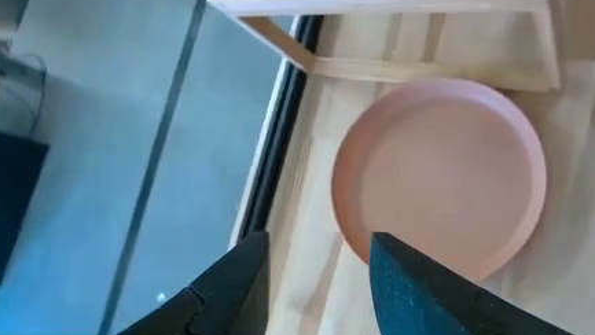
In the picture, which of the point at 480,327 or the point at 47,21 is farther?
the point at 47,21

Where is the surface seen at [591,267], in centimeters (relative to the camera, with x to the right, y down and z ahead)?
(21.5, 7.3, 32.7)

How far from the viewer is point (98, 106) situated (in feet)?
7.452

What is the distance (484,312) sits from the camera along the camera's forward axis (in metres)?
0.067

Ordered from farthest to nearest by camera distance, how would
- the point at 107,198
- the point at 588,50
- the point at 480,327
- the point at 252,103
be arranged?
the point at 107,198, the point at 252,103, the point at 588,50, the point at 480,327

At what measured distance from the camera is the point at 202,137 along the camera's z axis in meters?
1.796

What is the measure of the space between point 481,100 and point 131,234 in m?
1.794

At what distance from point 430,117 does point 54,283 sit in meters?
2.276

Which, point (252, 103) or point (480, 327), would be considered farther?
point (252, 103)

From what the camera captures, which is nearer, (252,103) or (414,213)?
(414,213)

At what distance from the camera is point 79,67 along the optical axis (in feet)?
8.048

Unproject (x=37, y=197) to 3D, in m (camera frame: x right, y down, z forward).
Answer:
(-1.437, 0.164, 2.402)

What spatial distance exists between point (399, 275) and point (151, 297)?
1.847 m

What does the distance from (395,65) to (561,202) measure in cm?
19.6

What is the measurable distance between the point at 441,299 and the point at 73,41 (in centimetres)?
291.8

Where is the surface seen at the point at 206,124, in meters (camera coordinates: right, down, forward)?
(-0.369, -0.175, 1.799)

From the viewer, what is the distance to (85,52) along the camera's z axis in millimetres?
2455

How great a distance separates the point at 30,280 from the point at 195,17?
1611 millimetres

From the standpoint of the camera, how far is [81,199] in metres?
2.171

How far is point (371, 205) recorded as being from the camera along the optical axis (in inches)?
16.92

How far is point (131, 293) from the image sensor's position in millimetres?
1831

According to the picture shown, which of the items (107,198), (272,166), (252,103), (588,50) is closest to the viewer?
(588,50)

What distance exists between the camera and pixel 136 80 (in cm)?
213.4
